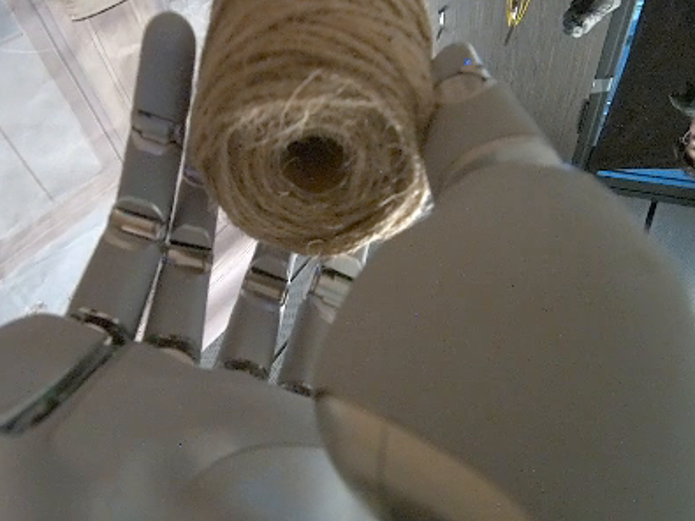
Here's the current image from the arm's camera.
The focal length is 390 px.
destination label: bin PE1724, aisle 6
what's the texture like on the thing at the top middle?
it's rough and fibrous, with stray fibers sticking out of the wound strands.

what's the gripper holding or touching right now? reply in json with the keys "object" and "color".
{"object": "roll of twine", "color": "brown"}

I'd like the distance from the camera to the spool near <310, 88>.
83 mm

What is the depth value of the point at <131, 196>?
97 mm

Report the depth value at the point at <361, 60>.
84 mm

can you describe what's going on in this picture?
a grey robotic hand with jointed fingers fills most of the view, with a roll of brown twine between its fingers and thumb. behind it there's a pale surface on the left and a grey surface on the right. a dark panel with a blue edge shows at the right side.

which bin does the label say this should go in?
it should go in bin PE1724.

